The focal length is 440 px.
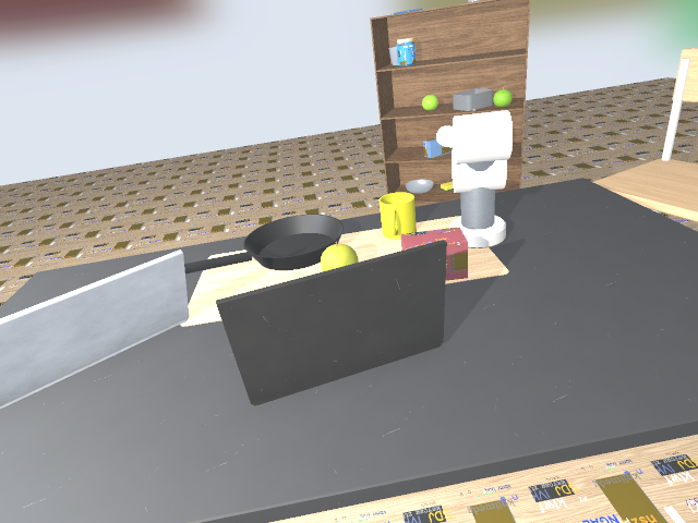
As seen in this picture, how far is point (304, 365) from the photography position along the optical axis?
0.62m

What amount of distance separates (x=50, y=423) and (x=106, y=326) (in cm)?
15.6

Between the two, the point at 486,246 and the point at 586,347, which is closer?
the point at 586,347

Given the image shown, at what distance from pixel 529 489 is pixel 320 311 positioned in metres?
0.88

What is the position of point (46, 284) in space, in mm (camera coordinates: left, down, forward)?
(747, 58, 1089)

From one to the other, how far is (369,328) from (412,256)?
0.401ft

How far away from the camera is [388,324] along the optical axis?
625mm

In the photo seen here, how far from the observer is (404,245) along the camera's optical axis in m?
0.84

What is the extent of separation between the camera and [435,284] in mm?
614

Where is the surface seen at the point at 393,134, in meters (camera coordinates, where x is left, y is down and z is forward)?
(-0.239, -0.687, 2.383)

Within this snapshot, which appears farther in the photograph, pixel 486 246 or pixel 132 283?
pixel 486 246

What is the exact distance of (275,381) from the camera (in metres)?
0.61

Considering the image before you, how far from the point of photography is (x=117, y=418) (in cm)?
64.6

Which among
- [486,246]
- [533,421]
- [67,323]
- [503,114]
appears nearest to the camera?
[533,421]

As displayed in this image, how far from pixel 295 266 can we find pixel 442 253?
45.5 cm

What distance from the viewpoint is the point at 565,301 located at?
752mm

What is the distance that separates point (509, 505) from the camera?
3.517 feet

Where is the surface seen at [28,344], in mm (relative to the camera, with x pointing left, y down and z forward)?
(451, 117, 621)

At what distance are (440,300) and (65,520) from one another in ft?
1.75

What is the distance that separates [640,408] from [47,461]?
0.77m

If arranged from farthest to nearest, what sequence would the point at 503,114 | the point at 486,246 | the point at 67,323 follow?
the point at 486,246, the point at 503,114, the point at 67,323

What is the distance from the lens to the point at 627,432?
20.32 inches
